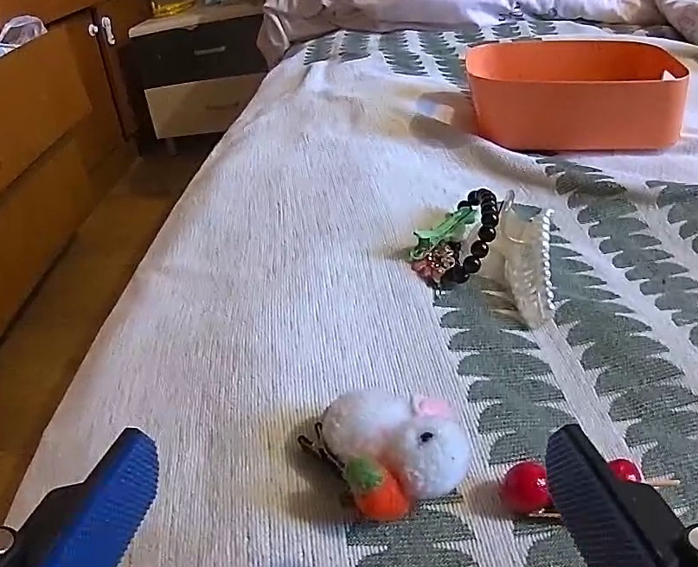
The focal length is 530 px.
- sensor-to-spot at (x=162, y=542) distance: 0.18 metres
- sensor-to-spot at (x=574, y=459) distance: 0.09 metres
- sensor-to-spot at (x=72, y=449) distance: 0.24 metres
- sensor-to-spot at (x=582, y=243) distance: 0.33 metres
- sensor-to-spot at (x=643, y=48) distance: 0.44 metres
